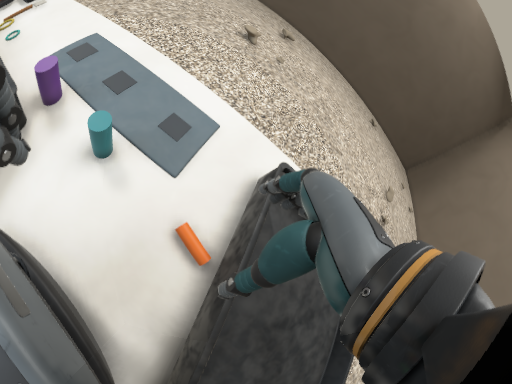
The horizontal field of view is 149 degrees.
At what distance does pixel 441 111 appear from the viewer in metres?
1.49

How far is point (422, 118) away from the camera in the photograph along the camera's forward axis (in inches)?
67.15

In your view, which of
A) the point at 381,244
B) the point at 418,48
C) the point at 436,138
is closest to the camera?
the point at 381,244

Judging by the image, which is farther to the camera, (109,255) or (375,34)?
(375,34)

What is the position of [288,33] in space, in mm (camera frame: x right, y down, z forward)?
(252, -1229, 1143)

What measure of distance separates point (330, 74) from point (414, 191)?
1.91 m

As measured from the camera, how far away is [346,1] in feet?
3.75

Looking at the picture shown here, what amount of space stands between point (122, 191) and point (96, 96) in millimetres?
243

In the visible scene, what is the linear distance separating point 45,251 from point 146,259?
0.647 ft

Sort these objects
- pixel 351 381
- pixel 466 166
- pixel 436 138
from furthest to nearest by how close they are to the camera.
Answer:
pixel 436 138 > pixel 466 166 > pixel 351 381

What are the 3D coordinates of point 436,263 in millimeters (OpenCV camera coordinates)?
(60, 24, 42)

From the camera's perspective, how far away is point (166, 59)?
1.475 ft

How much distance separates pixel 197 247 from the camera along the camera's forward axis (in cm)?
32.4

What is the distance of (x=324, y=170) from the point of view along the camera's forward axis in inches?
28.74

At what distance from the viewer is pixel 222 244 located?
384mm

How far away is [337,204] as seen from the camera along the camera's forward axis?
3.75 inches

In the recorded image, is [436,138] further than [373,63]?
Yes

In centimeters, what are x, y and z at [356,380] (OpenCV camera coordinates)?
(43.1, 80.9, 46.8)

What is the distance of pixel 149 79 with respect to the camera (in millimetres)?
391

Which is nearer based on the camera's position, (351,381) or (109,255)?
(109,255)

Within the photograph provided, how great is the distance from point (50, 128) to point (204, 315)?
47.8 centimetres

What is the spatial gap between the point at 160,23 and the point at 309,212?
0.87 meters

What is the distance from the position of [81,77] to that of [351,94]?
211.4 centimetres
